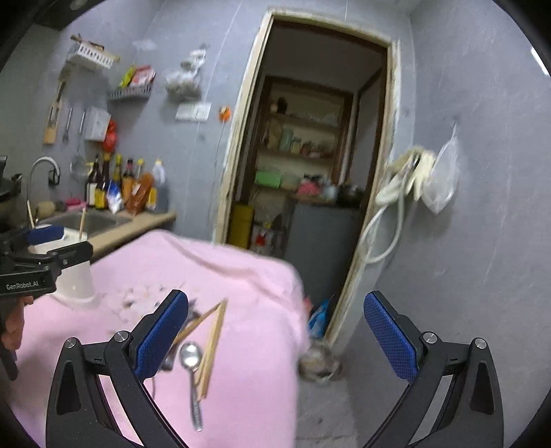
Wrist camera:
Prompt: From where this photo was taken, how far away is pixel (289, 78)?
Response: 6.0 feet

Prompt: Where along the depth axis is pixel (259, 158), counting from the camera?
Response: 7.2 feet

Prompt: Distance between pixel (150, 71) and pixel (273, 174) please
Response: 5.0 feet

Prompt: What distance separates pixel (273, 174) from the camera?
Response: 6.8 feet

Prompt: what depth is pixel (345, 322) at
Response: 3.6 feet

